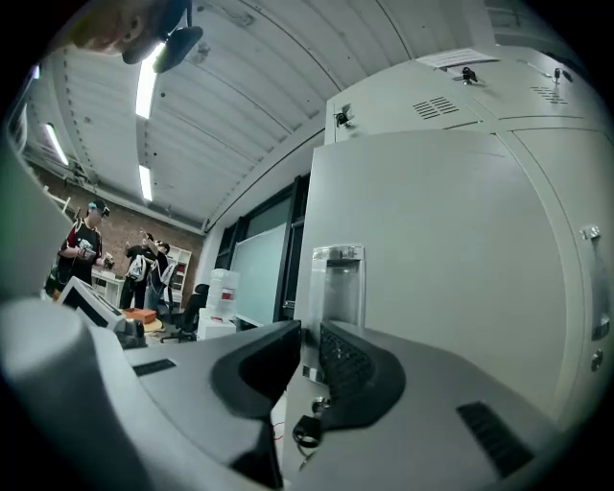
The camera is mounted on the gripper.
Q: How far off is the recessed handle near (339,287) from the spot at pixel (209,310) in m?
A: about 1.4 m
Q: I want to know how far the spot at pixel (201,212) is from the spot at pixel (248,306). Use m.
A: about 2.8 m
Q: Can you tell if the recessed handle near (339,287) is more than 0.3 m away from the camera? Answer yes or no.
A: no
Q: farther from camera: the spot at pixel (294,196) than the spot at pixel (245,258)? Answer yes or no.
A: no
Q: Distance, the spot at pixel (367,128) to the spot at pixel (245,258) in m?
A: about 2.4 m
